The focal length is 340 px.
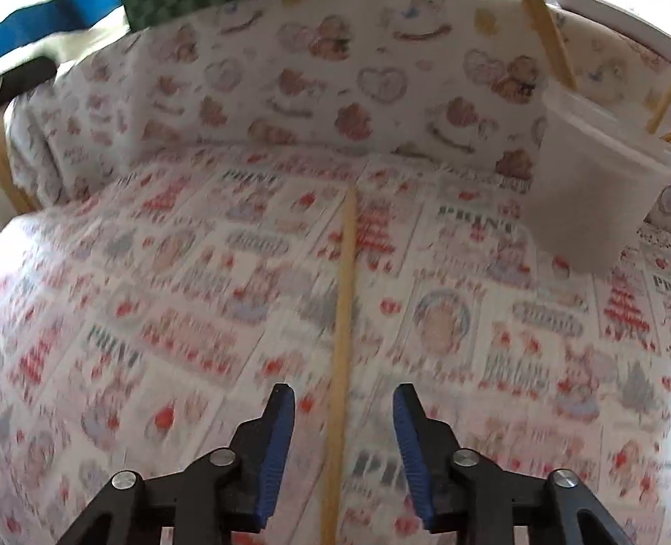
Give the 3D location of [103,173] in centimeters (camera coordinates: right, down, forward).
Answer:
(-33.2, -15.1, 39.1)

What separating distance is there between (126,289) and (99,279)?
0.04m

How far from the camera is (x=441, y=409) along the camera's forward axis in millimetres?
130

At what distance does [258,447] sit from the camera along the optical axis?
0.258 ft

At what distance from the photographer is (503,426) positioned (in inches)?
4.79

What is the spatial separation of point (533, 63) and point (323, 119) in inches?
6.60

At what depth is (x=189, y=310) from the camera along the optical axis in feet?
0.58

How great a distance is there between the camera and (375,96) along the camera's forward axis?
0.23m

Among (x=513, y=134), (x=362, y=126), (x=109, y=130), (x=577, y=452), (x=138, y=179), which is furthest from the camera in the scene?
(x=109, y=130)

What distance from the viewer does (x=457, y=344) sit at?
150mm

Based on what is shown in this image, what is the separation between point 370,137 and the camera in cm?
25.8

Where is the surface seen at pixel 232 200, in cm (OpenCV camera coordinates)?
(-7.6, -5.5, 24.1)

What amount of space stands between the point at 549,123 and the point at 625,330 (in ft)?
0.42

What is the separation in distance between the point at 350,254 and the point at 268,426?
0.12 meters

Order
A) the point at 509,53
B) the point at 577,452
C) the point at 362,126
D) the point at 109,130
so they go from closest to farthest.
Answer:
the point at 577,452 → the point at 509,53 → the point at 362,126 → the point at 109,130

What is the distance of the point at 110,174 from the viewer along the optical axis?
0.39m

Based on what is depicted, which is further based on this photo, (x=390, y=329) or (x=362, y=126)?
(x=362, y=126)

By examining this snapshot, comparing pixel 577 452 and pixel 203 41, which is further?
pixel 203 41

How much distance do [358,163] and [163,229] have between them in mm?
157

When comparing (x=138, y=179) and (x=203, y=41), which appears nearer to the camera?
(x=203, y=41)

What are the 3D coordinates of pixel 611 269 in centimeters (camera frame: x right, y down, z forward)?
(18.7, -0.7, 17.5)

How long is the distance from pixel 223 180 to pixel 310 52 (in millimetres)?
124

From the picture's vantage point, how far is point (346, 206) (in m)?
0.22
